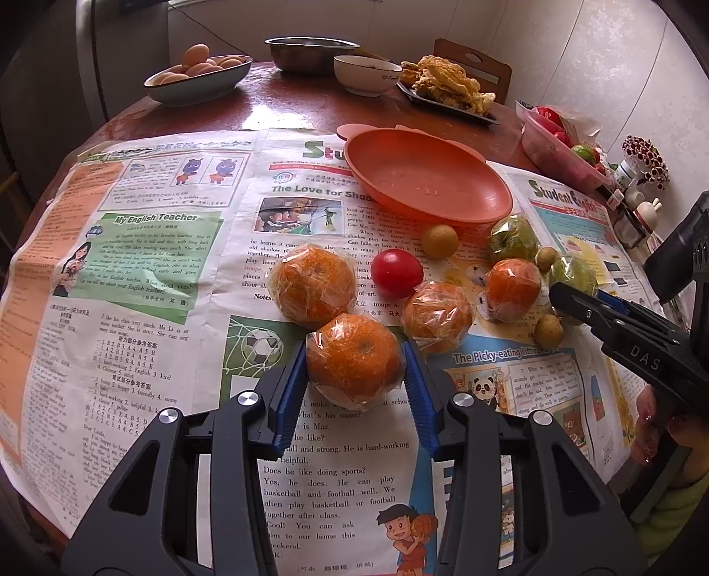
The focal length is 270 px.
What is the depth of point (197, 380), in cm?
11.5
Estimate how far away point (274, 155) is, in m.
0.223
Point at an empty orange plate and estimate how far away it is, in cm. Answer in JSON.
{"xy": [425, 177], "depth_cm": 24.1}
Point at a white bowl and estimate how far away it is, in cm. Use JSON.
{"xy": [365, 73], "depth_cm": 32.0}
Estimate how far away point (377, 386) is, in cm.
9.8
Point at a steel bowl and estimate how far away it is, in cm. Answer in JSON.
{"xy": [309, 53], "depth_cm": 34.7}
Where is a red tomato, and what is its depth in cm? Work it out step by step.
Pixel: (396, 273)
Endpoints: (370, 274), (423, 274)
Apparent size = 423 − 370 = 53 px
True size ≈ 3.0 cm
Distance = focal length × true size ÷ apparent size = 270 × 3.0 ÷ 53 = 15.3 cm
